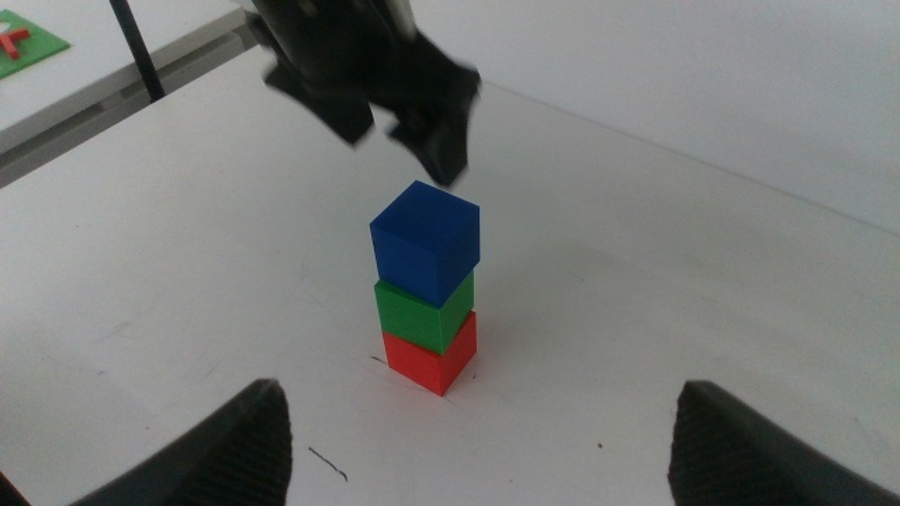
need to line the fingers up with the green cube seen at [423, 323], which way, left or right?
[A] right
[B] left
[B]
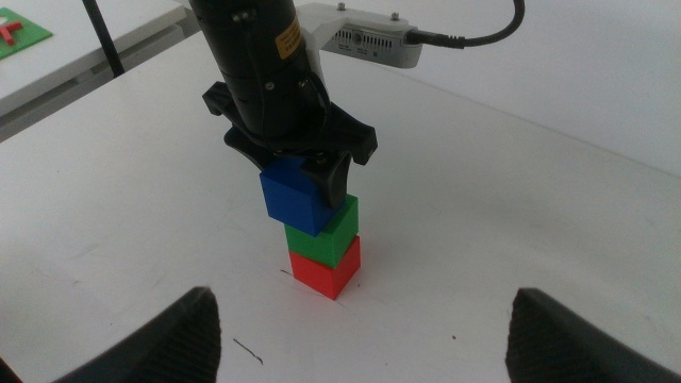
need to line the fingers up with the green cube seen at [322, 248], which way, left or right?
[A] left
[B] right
[A]
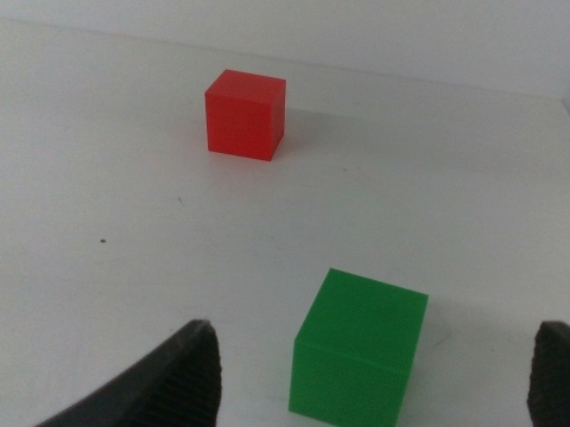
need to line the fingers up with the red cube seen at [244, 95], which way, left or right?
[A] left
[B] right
[A]
